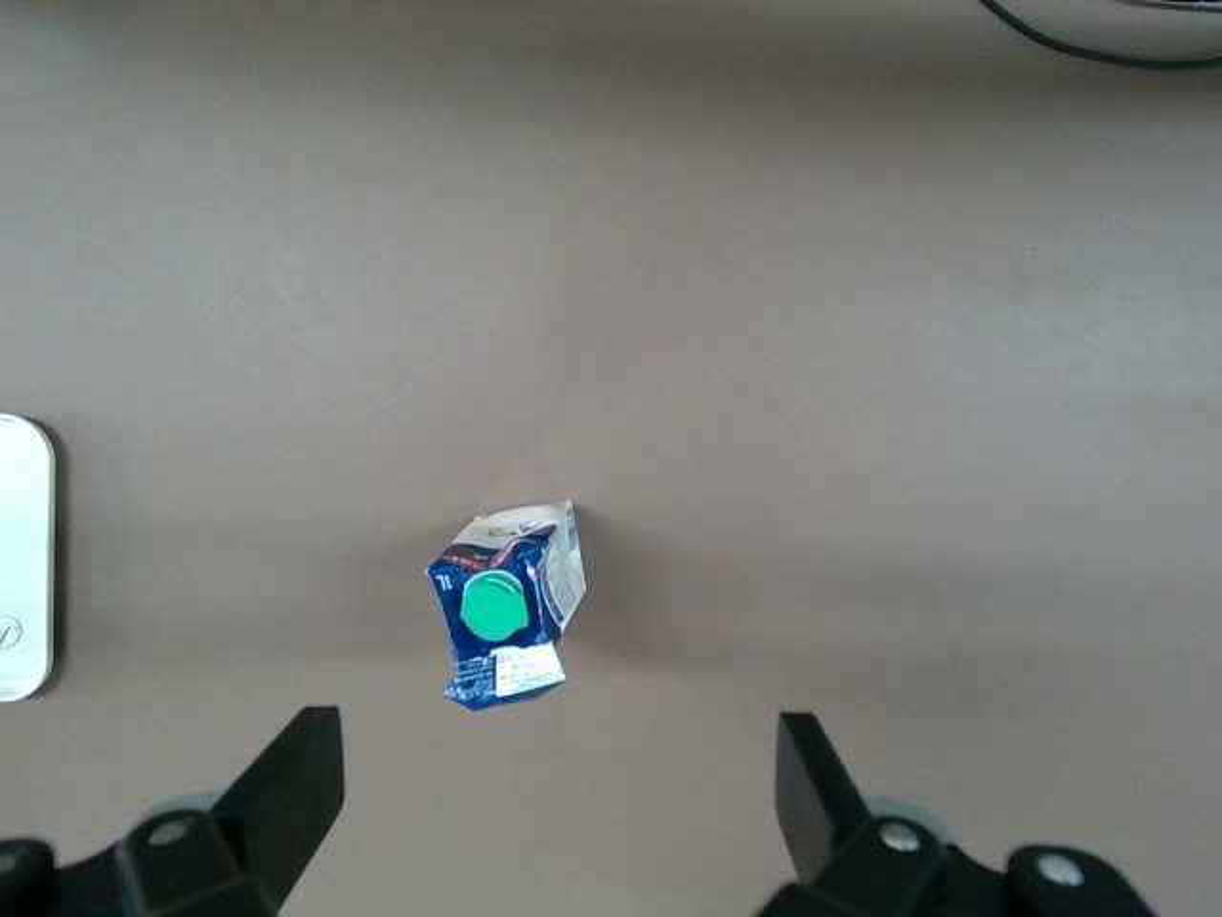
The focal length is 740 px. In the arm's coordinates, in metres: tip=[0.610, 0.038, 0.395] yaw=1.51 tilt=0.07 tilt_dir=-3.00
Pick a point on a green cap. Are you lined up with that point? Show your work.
Green cap: at (493, 612)
Spot straight below the gripper: (604, 518)
Error right in the picture: about -0.049 m
Error up in the picture: about -0.020 m
Picture right, in the arm's axes = (cos(yaw), sin(yaw)) = (cos(1.51), sin(1.51)) = (0.061, 0.998)
Picture up, in the arm's axes = (-sin(yaw), cos(yaw)) = (-0.998, 0.061)
Move = error right * picture right + error up * picture up = -0.049 * (0.061, 0.998) + (-0.020) * (-0.998, 0.061) = (0.017, -0.050) m
New position = tip + move = (0.610, 0.038) + (0.017, -0.050) = (0.627, -0.012) m
Length of the move = sqrt(0.017^2 + (-0.050)^2) = 0.053 m
Lined up (within 0.02 m)? 0.053 >= 0.02, so no
